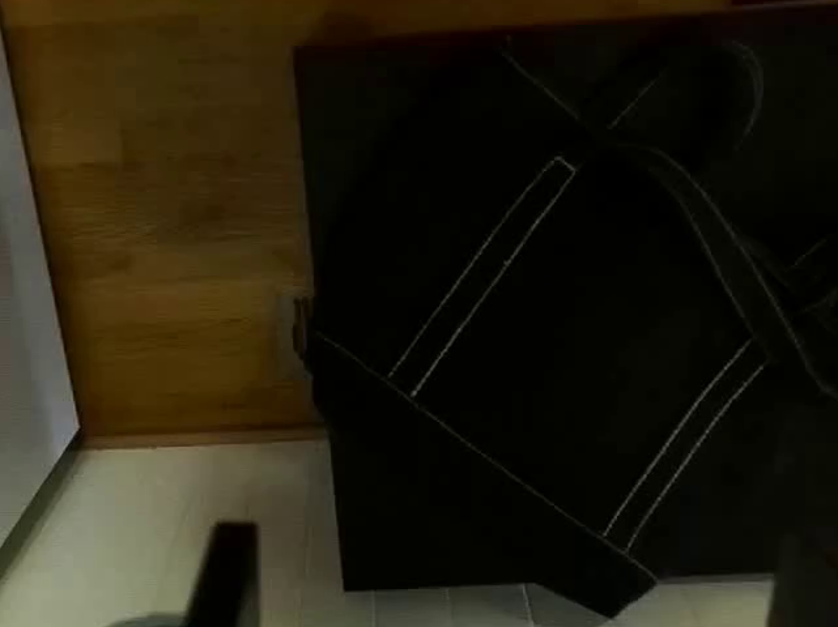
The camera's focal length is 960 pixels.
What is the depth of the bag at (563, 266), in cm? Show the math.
Actual size ≈ 45.5 cm
Opposite edges: (392, 129), (784, 443)
Size in pixels = sqrt((784 - 392)^2 + (443 - 129)^2) = 502 px
Distance from the camera = focal length * actual size / size in pixels = 960 * 45.5 / 502 = 87.0 cm
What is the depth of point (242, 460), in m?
1.435
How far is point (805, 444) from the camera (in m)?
0.882
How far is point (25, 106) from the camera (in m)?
1.252
